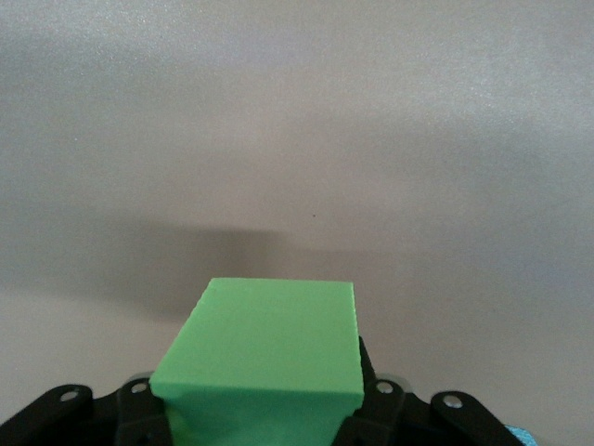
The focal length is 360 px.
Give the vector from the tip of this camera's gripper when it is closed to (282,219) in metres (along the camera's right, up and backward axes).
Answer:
(0.000, 0.066, -0.045)

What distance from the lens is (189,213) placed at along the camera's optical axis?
20.7cm

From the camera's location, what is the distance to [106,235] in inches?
8.33

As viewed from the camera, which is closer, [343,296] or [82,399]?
[82,399]

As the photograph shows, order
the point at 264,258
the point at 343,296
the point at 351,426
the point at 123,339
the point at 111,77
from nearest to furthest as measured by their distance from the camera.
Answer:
the point at 351,426, the point at 343,296, the point at 111,77, the point at 264,258, the point at 123,339

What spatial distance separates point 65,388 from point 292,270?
0.134 metres

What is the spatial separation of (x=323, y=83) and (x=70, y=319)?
8.50 inches

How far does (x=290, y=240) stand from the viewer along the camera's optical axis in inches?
8.44

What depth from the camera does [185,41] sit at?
175 mm

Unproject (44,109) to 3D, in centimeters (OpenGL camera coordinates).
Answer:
(-13.3, 6.1, -18.5)

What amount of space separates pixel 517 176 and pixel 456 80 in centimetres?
6.6

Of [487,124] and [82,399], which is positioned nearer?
[82,399]

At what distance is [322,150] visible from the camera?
19.5cm

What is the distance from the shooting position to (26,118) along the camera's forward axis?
187 mm

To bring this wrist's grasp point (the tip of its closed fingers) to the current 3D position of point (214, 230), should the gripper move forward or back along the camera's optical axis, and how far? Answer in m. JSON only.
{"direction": "forward", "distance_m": 0.047}

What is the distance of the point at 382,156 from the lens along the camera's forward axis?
0.646 ft

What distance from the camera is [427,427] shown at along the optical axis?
103 mm

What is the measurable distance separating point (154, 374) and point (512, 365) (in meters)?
0.249

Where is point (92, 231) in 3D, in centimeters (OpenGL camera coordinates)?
(-12.2, -0.3, -21.1)

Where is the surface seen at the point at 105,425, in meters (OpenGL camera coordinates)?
(-0.056, -0.057, -0.102)

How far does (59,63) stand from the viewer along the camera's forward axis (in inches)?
7.00

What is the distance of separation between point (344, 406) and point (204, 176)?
0.471ft

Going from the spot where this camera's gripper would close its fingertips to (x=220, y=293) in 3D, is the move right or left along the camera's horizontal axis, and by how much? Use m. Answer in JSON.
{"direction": "left", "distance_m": 0.021}

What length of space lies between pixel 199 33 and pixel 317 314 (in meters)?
0.144

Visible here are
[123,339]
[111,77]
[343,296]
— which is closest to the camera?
[343,296]

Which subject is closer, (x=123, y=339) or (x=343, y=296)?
(x=343, y=296)

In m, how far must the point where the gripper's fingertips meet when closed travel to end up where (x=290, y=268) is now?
0.068
